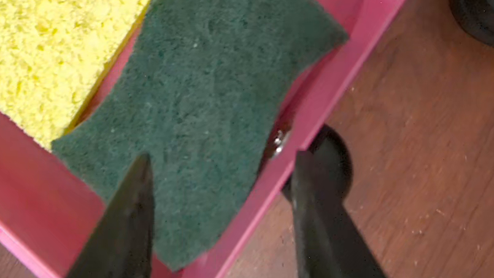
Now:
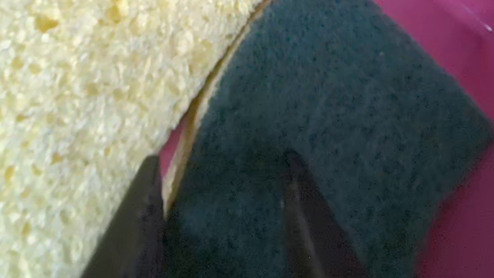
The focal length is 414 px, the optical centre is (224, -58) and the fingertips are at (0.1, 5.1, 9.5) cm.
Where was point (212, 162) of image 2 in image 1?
[147, 32]
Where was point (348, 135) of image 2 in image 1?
[234, 25]
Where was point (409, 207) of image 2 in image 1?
[273, 72]
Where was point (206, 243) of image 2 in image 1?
[143, 79]
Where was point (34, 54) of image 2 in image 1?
out of view
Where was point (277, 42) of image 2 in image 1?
out of view
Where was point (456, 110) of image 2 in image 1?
[308, 13]
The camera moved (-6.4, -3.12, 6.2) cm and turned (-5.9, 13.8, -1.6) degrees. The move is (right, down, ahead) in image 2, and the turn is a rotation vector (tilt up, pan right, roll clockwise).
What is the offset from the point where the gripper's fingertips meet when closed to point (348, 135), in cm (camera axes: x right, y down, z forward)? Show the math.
Same point in image 1: (234, 25)
Lens distortion: small
Corrected for the turn = (234, 25) rotated by (5.9, -13.8, 1.6) degrees = (132, -19)
Shift in x = 132 - 348 = -216 px
Pixels from centre = 132 - 224 = -92 px
Depth = (focal length · move right - pixels from centre · move ahead) / shift = (414 · (-6.4) - (-92) · 6.2) / (-216) = (-2649.6 - (-570.4)) / (-216) = -2079.2 / (-216) = 9.6 cm
Right of the camera ≈ 2.9 cm
Down from the camera ≈ 4.2 cm
From the fingertips = (right, down, depth) - fingertips = (2.9, 4.2, 9.6) - (0.1, 5.1, 9.5) = (2.8, -0.9, 0.1) cm
Would the fingertips close on that exact spot? maybe
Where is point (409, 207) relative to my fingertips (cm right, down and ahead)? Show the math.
Same point in image 1: (273, 72)
Lens distortion: small
Corrected for the turn = (273, 72) rotated by (5.9, -13.8, 1.6) degrees = (170, 26)
Shift in x = 170 - 409 = -239 px
Pixels from centre = 170 - 224 = -54 px
Depth = (focal length · move right - pixels from centre · move ahead) / shift = (414 · (-6.4) - (-54) · 6.2) / (-239) = (-2649.6 - (-334.8)) / (-239) = -2314.8 / (-239) = 9.7 cm
Right of the camera ≈ 4.4 cm
Down from the camera ≈ 5.8 cm
From the fingertips = (right, down, depth) - fingertips = (4.4, 5.8, 9.7) - (0.1, 5.1, 9.5) = (4.3, 0.7, 0.2) cm
Would the fingertips close on that exact spot? maybe
